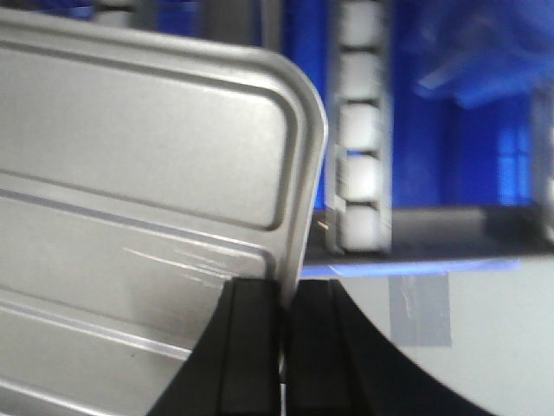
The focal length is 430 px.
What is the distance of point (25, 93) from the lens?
0.130 meters

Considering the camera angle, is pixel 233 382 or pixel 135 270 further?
pixel 135 270

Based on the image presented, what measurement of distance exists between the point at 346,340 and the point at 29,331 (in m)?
0.117

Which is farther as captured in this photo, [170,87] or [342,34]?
[342,34]

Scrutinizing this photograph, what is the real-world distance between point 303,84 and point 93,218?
0.076 metres

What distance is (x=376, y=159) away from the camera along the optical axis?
0.970ft

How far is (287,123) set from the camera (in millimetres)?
120

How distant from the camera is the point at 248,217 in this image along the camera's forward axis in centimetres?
12.5

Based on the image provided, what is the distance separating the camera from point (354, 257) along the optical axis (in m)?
0.304

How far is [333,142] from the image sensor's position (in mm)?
299

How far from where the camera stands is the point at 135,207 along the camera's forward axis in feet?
0.424

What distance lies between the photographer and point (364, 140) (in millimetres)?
295

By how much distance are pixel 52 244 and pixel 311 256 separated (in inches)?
7.78

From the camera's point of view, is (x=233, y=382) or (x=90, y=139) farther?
(x=90, y=139)

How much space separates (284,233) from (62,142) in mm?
72

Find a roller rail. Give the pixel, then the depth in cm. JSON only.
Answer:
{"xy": [359, 130], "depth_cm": 29.6}

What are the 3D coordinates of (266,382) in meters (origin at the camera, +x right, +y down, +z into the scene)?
(-0.002, 0.032, 0.073)

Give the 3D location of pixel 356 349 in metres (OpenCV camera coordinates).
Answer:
(0.015, 0.028, 0.078)
